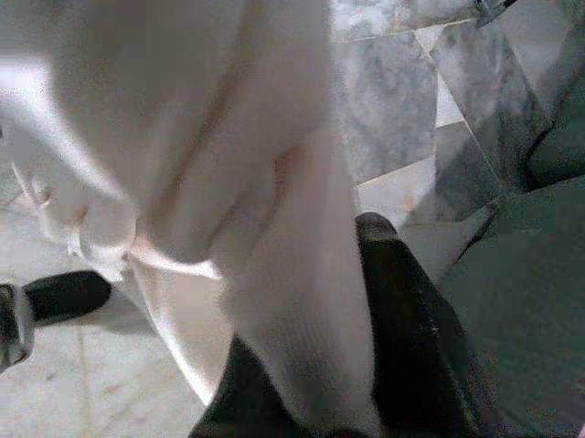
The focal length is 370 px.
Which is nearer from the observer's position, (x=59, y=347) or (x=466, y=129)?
(x=59, y=347)

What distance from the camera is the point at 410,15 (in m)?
0.872

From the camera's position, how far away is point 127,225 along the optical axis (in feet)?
0.272

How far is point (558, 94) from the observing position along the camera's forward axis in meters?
1.040

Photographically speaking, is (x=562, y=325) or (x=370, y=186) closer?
(x=562, y=325)

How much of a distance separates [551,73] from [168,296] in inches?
50.67

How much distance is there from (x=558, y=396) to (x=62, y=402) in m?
0.636

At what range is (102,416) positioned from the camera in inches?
21.96

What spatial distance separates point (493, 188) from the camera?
2.963 feet

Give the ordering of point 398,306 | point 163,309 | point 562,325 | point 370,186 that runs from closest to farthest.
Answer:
point 398,306 < point 163,309 < point 562,325 < point 370,186

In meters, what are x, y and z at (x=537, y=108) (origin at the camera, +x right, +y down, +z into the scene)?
(0.663, -0.295, 1.002)

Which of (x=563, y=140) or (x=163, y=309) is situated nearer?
(x=163, y=309)

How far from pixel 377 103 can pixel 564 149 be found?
439 mm

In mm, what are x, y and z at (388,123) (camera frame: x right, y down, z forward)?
(211, -203, 809)

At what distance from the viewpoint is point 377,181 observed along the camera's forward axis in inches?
30.72

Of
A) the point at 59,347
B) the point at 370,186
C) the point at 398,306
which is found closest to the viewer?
the point at 398,306

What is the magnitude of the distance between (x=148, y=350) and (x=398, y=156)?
2.021 feet

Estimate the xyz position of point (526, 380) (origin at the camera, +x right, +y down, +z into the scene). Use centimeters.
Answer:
(26.9, 18.8, 42.5)

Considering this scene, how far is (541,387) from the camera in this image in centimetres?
40.4

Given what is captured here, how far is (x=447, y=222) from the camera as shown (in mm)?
838

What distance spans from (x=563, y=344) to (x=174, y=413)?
552 millimetres

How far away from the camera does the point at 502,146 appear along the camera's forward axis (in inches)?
36.70

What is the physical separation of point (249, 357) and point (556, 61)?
4.391 ft
